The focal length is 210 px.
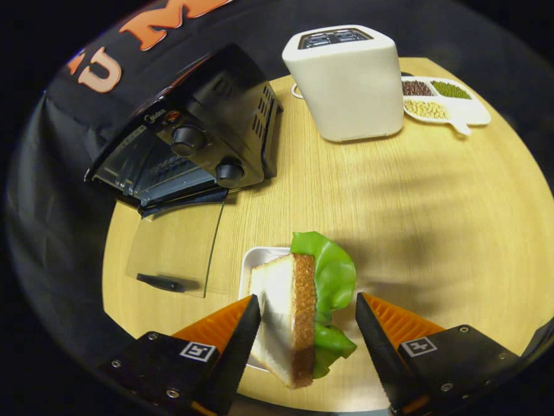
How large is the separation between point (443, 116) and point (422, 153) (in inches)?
3.75

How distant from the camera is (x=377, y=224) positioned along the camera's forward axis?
0.649 feet

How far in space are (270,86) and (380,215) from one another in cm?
32.3

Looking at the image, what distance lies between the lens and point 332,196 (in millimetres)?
232

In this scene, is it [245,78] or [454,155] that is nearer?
[454,155]

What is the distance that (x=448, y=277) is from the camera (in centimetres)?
14.6

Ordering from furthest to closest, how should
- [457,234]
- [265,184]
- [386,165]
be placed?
[265,184] → [386,165] → [457,234]

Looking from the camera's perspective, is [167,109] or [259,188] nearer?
[167,109]

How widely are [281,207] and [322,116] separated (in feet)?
0.453

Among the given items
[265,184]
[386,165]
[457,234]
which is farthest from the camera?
[265,184]

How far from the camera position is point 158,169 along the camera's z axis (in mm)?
368

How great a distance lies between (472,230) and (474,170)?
8.9 cm

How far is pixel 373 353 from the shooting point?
0.075 m

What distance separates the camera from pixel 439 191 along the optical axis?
0.176m

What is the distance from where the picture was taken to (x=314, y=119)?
0.780ft

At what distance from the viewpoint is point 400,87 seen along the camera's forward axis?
163mm

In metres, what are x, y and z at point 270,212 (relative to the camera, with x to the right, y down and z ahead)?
(-0.008, 0.007, 0.260)

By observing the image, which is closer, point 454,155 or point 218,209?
point 454,155

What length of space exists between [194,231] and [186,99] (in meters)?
0.222

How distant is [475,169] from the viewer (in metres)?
0.160

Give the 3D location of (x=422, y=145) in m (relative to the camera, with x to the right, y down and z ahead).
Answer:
(0.180, -0.094, 0.204)

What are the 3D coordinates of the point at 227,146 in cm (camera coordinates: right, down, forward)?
(-5.6, -7.6, 21.4)

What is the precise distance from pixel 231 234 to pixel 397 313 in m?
0.228
